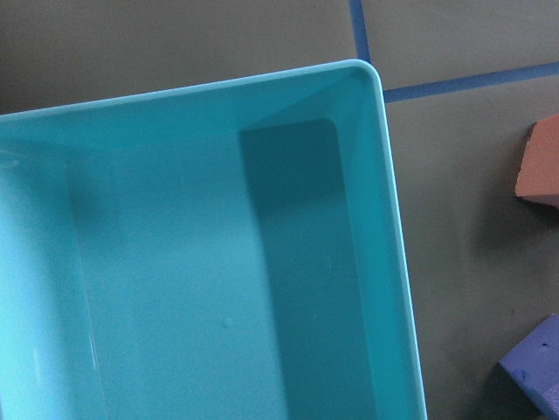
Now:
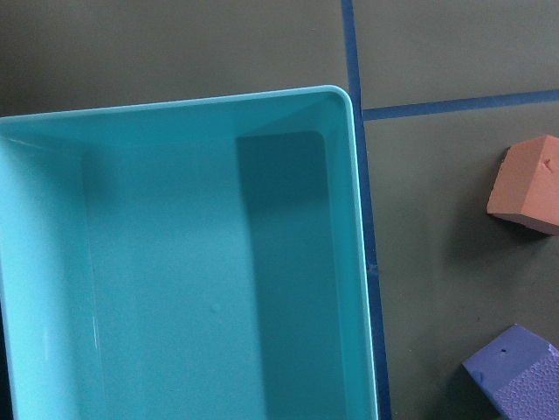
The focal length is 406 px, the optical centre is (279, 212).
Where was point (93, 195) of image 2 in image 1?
[81, 207]
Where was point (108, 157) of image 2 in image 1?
[95, 162]
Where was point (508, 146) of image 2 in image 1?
[534, 122]
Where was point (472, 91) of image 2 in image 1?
[490, 65]
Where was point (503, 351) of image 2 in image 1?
[544, 345]
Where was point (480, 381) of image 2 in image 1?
[523, 380]
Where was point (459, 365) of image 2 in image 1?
[496, 363]
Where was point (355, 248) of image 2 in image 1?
[387, 247]
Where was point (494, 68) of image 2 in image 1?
[513, 39]
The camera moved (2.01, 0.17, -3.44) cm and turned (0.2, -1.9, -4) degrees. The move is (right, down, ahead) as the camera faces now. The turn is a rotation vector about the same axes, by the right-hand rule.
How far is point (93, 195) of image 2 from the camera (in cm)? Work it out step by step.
In image 1: (81, 207)
Lens distortion: small
Corrected for the turn = (81, 207) rotated by (-0.2, 1.9, 4) degrees = (98, 195)
Disparity in x = 98 − 93 = 5 px, too small to triangulate
Depth ≈ 36.7 cm
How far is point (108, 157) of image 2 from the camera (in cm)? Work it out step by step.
In image 1: (95, 162)
Lens distortion: small
Corrected for the turn = (95, 162) rotated by (-0.2, 1.9, 4) degrees = (115, 152)
Disparity in x = 115 − 108 = 7 px, too small to triangulate
Depth ≈ 36.5 cm
